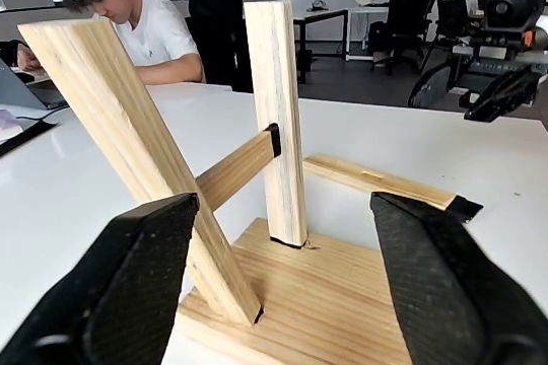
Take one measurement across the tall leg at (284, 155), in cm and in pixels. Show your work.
True span ≈ 20.2 cm
Edge pixels: (267, 2), (294, 244)
Apparent span = √((294 − 267)² + (244 − 2)²) = 244 px
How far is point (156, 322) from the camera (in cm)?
7.0
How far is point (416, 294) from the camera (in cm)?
6.9
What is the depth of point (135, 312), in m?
0.061
